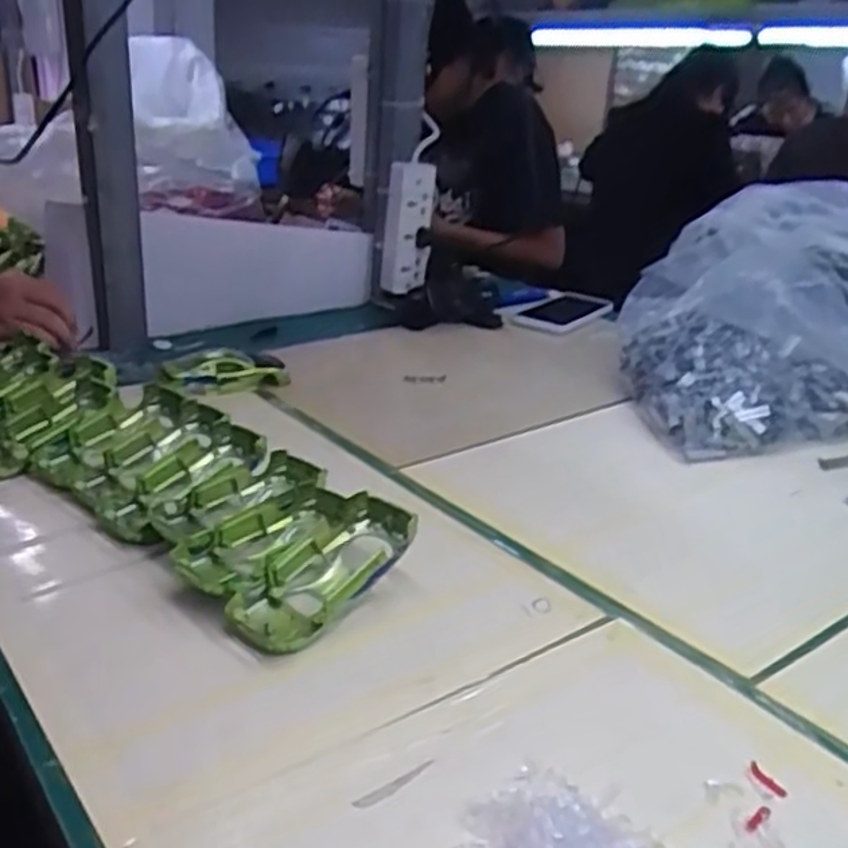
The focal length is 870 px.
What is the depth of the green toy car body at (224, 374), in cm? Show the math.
Edge pixels: (159, 375), (285, 366)
Actual size: about 12.8 cm
Apparent size = sqrt((285 - 159)^2 + (375 - 366)^2) = 126 px
Depth = focal length * actual size / apparent size = 870 * 12.8 / 126 = 88.4 cm
